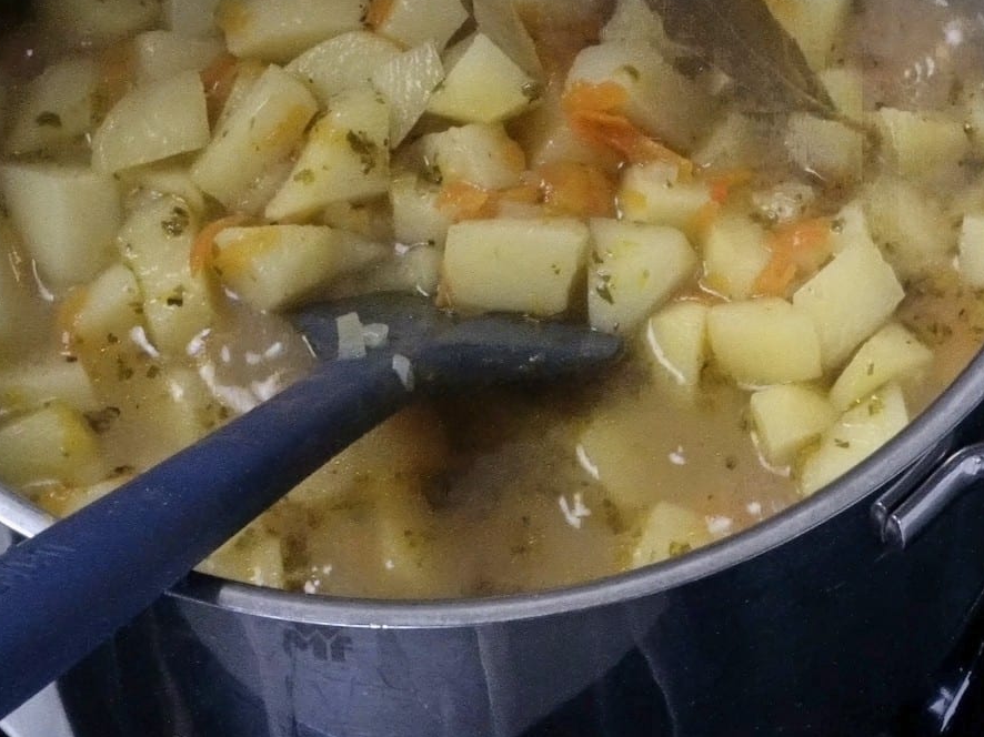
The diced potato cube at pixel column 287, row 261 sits 15.5 inches from the camera.
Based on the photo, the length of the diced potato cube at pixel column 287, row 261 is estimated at 1.2 inches.
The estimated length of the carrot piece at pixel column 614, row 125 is 1.0 inches.
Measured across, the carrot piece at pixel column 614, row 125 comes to 0.4 inches.
